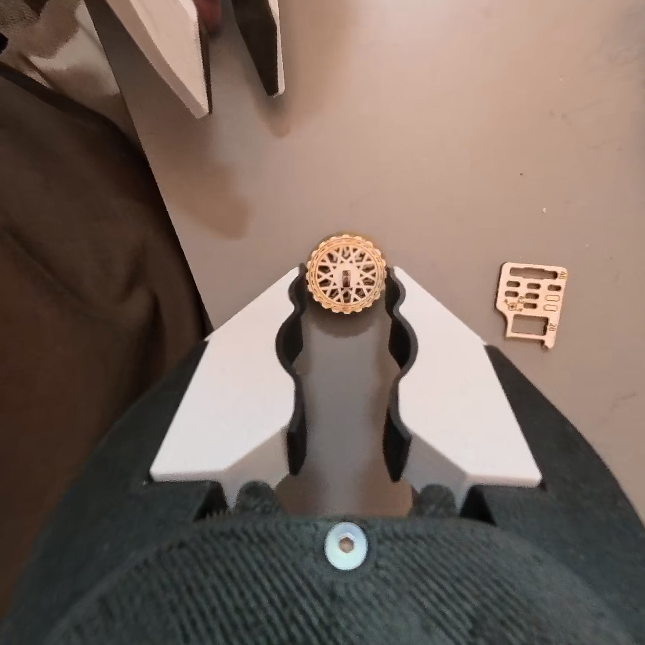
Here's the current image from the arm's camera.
Which sits closer to the camera, the surface at (x=10, y=336) or the surface at (x=167, y=223), in this frame?
Answer:
surface at (x=10, y=336)
From where the camera sits, does the surface at (x=484, y=52) lie nearer than the surface at (x=290, y=482)?
Answer:
Yes
What distance is the surface at (x=441, y=316) from the camera at in inches? Digits only.
Answer:
4.0
Estimate, in the real 3D scene, the distance from the surface at (x=240, y=239) to the surface at (x=498, y=272). Use inches. Digits only.
Answer:
4.8
